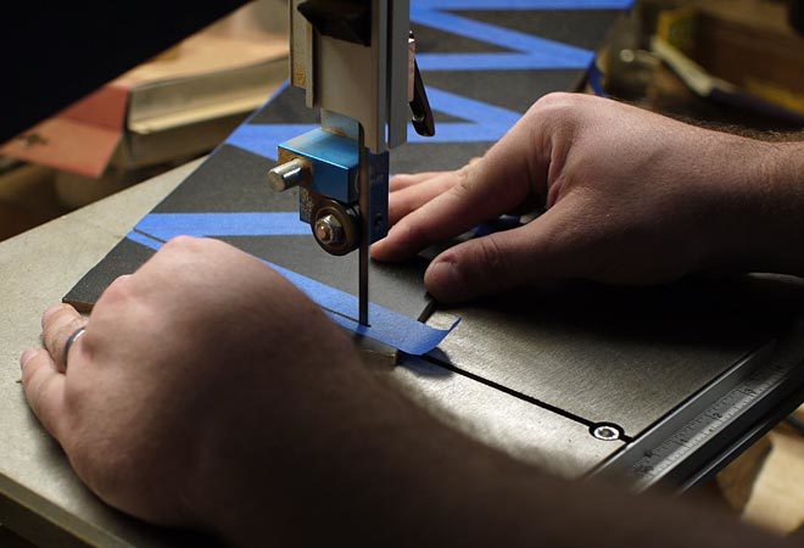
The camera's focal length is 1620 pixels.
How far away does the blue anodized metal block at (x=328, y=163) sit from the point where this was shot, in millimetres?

Depth: 633 millimetres.

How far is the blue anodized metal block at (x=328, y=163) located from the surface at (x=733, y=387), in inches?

Best guess: 7.4 inches.

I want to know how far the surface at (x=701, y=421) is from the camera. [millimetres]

The surface at (x=701, y=421) sits about 640 millimetres away.

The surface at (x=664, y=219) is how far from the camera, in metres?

I'd say 0.667 metres.

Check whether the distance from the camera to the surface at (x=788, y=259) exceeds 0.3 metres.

yes

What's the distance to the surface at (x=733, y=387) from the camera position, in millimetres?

Roughly 659 millimetres.

